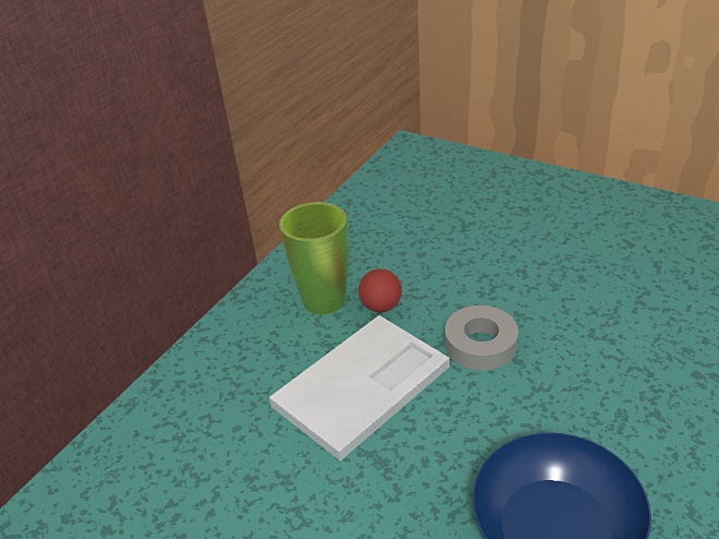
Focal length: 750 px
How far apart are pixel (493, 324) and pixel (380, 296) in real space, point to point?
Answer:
~4 inches
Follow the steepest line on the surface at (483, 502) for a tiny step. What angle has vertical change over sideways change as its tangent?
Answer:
~53°
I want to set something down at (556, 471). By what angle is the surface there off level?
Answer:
~38°
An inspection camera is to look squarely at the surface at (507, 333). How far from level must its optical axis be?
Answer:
~90°
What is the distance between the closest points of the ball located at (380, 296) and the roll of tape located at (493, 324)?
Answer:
~2 inches
